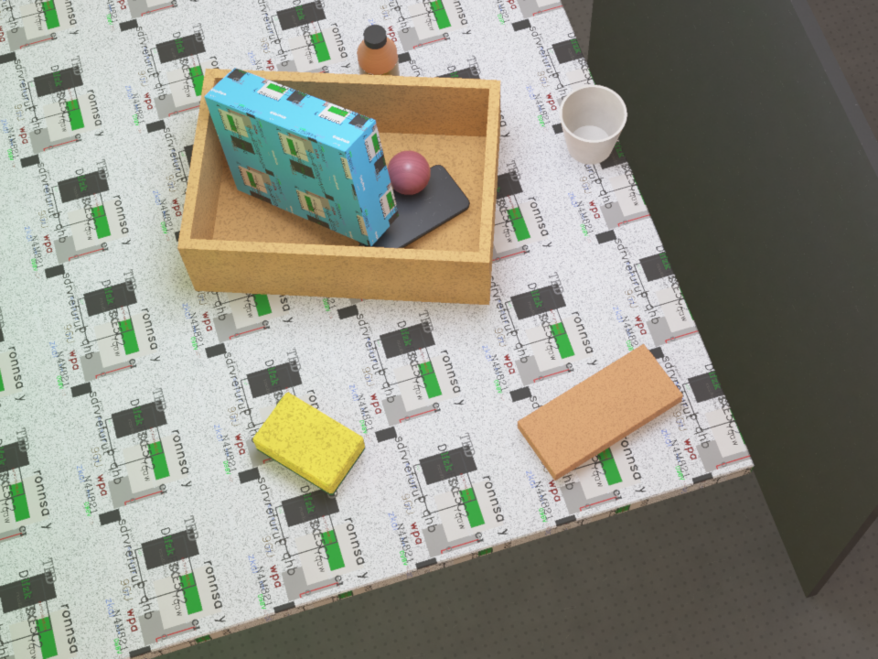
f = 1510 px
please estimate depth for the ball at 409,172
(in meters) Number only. 1.91
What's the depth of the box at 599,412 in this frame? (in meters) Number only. 1.83
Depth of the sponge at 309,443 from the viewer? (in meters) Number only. 1.82
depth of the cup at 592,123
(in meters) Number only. 2.02
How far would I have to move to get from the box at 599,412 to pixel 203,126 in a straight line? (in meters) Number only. 0.61
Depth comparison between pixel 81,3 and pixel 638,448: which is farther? pixel 81,3
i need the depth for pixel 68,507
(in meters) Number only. 1.83
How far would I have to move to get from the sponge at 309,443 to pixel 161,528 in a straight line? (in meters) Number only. 0.21
